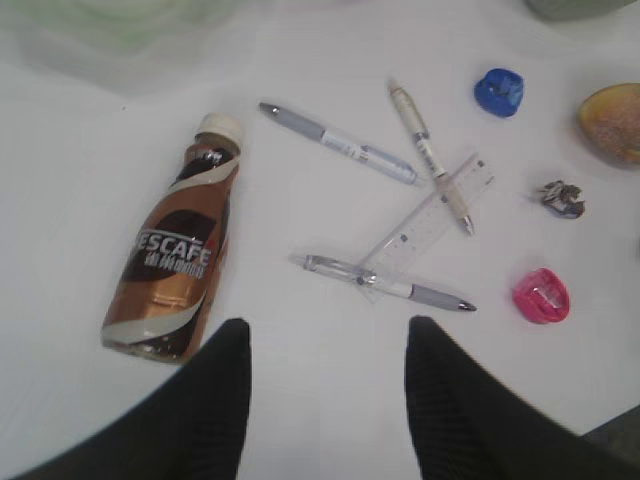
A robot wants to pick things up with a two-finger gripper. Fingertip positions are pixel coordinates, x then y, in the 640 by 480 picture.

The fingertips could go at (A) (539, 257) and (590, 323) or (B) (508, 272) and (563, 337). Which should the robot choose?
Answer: B

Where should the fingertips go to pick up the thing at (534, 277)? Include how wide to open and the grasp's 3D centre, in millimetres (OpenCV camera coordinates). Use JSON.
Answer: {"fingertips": [[528, 258], [552, 335]], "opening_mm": 63, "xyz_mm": [178, 60, 403]}

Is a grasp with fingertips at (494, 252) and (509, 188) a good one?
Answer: No

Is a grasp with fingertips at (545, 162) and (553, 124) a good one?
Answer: No

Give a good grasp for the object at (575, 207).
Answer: [[540, 160], [576, 245]]

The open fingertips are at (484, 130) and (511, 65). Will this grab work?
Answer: Yes

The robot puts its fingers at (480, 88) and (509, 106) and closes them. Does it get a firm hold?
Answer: No

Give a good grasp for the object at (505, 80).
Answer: [[472, 71], [522, 122]]

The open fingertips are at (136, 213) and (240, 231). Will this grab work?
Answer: Yes

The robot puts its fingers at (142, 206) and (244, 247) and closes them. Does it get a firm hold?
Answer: Yes

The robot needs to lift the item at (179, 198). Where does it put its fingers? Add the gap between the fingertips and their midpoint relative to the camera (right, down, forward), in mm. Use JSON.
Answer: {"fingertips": [[132, 213], [246, 247]], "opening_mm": 77, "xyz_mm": [-87, 5, 329]}

